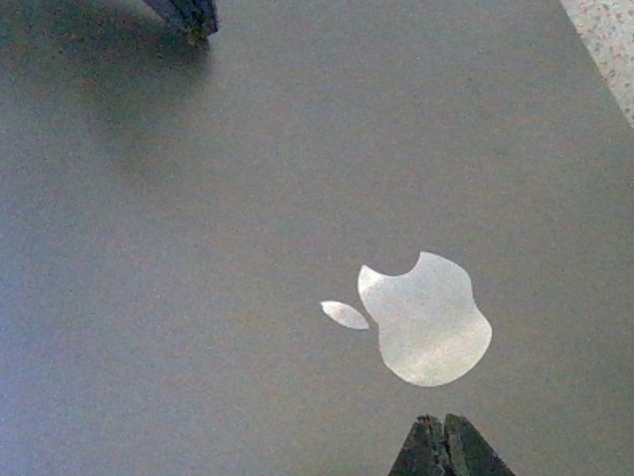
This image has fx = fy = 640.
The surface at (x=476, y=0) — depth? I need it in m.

0.231 meters

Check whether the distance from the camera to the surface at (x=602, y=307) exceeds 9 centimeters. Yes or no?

yes

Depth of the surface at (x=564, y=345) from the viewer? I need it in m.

0.167 meters

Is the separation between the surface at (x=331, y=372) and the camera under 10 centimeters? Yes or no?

no

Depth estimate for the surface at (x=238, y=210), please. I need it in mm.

166 millimeters

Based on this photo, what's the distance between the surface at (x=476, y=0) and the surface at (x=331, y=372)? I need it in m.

0.153 meters

